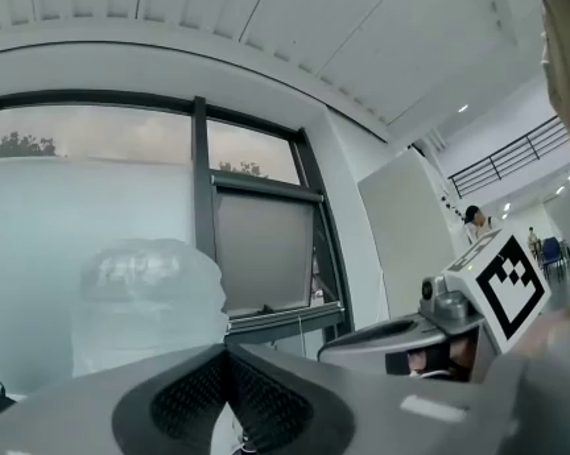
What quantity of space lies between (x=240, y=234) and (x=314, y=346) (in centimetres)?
104.9

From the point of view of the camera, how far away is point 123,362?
15.6cm

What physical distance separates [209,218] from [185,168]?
37.6 cm

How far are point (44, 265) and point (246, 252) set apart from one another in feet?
3.41

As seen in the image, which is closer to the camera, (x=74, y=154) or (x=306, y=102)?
(x=74, y=154)

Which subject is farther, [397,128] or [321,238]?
[397,128]

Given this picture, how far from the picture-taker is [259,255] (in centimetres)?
118.8

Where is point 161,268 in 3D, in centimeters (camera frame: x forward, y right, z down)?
(22.5, -16.2, 5.3)

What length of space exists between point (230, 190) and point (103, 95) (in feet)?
3.66

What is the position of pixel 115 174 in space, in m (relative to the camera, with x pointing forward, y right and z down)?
(0.772, -0.842, -0.303)

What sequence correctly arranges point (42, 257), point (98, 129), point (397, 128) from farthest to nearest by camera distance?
1. point (397, 128)
2. point (98, 129)
3. point (42, 257)

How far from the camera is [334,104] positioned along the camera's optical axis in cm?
174.1

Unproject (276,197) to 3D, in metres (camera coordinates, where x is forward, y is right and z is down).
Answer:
(1.333, -0.053, -0.202)

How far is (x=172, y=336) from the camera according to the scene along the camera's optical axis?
0.664ft

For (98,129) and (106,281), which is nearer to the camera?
(106,281)

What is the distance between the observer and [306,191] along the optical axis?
1.45 m

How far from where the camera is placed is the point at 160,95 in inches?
42.77

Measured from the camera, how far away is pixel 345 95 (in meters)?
1.87

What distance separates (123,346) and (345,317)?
1337 millimetres

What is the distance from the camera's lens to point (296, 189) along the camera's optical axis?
1393mm

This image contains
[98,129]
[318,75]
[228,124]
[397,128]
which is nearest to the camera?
[98,129]

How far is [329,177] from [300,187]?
0.28m

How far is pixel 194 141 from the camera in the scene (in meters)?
1.06
